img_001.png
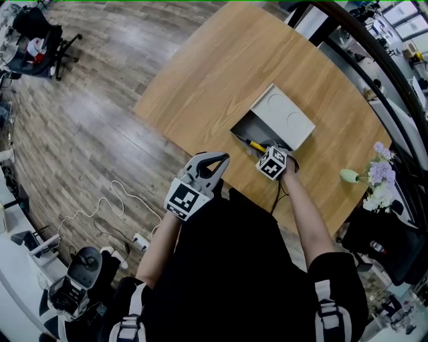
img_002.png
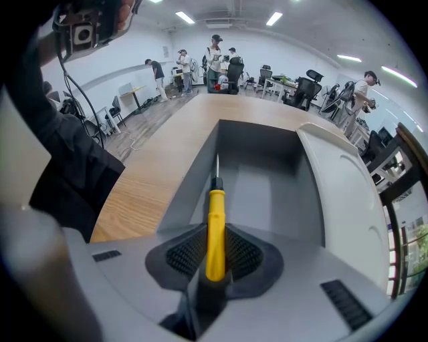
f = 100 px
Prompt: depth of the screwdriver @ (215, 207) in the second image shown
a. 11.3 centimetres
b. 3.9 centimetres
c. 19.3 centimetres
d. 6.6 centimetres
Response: a

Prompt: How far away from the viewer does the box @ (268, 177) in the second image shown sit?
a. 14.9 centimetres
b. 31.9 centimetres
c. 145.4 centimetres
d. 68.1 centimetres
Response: a

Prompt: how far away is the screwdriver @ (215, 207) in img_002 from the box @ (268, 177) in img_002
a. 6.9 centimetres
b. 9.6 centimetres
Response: b

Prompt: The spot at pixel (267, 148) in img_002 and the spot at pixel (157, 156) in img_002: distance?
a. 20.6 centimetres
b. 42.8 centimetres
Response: a

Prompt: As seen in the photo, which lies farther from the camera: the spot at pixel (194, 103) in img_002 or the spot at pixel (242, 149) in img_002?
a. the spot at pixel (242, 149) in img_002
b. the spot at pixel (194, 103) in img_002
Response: b

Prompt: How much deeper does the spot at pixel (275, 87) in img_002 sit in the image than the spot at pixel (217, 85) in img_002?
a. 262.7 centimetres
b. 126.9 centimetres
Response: b

